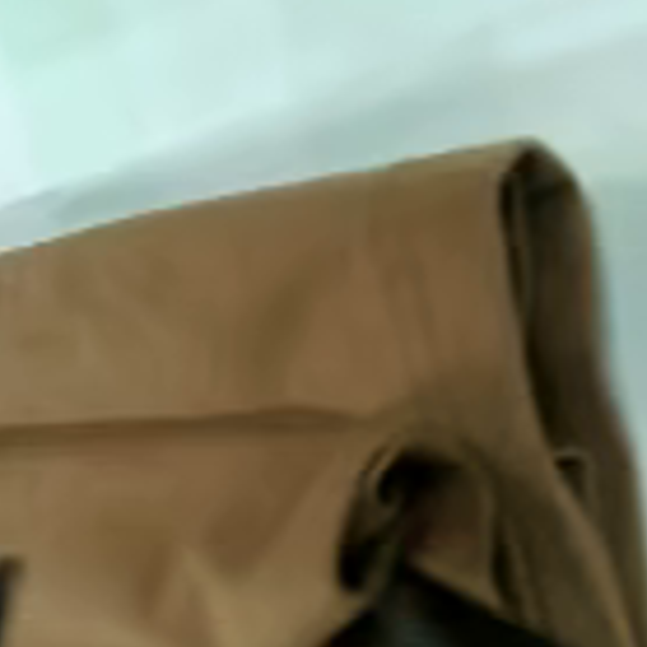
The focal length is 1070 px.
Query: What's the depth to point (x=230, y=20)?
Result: roughly 20 cm
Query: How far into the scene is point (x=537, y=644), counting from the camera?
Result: roughly 16 cm
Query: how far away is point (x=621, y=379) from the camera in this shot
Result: roughly 17 cm
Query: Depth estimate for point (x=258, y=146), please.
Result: roughly 20 cm
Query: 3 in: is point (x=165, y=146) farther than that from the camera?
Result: yes
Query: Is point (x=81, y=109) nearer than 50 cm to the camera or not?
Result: yes
